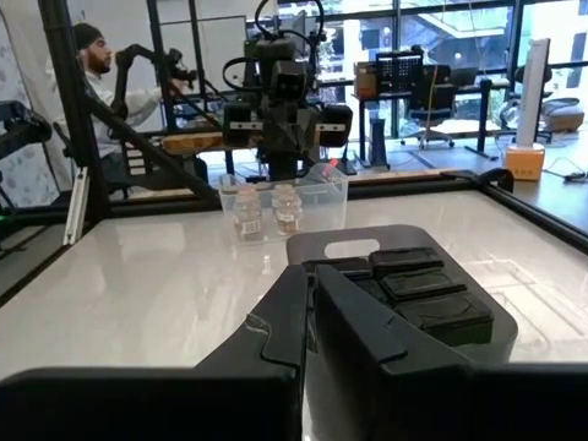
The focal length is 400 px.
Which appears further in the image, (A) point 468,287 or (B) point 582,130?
(B) point 582,130

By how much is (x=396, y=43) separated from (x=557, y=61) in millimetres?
1508

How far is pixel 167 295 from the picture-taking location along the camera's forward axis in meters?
0.471

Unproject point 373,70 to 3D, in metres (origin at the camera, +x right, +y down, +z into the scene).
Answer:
(0.667, -1.273, 3.395)

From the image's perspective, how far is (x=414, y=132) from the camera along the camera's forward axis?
12.163 ft

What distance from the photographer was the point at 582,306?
1.326 feet

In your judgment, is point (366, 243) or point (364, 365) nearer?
point (364, 365)

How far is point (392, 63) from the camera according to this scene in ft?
11.108

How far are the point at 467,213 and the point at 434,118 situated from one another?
10.570ft

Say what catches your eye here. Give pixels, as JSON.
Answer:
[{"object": "person", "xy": [98, 61]}]

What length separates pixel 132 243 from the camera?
62.9 cm

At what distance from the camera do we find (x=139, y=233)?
668 millimetres

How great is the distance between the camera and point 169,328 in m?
0.409

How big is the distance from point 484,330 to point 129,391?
25.6 cm

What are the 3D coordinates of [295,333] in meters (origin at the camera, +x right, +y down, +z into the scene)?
(0.000, 0.019, 0.068)

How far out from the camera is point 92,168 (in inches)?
27.36

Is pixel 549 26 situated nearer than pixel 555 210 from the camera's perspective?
No

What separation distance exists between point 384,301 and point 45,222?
688 millimetres
